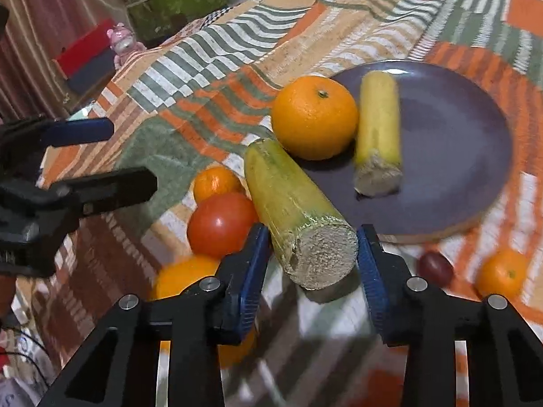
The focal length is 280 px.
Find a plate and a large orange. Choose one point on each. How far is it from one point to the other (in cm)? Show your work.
Plate: at (465, 155), depth ≈ 19.2 cm
Large orange: at (314, 118), depth ≈ 19.0 cm
Difference across the image ≈ 12.1 cm
Depth difference = 19.2 - 19.0 = 0.2 cm
Straight-line distance = sqrt(difference across the image^2 + depth difference^2) = sqrt(12.1^2 + 0.2^2) = 12.1 cm
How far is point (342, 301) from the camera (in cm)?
14.1
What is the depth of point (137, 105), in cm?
30.6
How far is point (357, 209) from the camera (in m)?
0.184
